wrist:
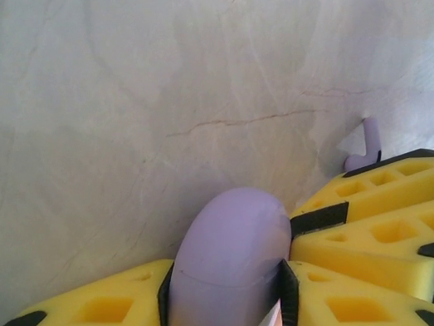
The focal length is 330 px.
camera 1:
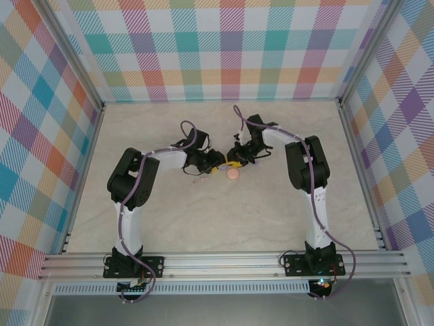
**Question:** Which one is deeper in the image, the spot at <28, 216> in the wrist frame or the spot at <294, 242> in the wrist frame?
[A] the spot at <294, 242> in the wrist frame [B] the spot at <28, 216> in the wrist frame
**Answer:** [A] the spot at <294, 242> in the wrist frame

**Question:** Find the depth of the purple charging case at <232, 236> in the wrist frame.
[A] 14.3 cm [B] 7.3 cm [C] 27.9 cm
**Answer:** [B] 7.3 cm

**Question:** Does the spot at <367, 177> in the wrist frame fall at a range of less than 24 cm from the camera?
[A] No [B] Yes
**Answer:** [B] Yes

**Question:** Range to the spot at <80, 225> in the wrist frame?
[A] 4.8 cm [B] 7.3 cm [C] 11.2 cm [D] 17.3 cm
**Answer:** [B] 7.3 cm

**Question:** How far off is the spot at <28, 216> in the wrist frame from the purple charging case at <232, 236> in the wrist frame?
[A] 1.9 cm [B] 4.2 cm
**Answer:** [B] 4.2 cm

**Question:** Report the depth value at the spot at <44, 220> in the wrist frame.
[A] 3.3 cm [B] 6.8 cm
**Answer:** [B] 6.8 cm

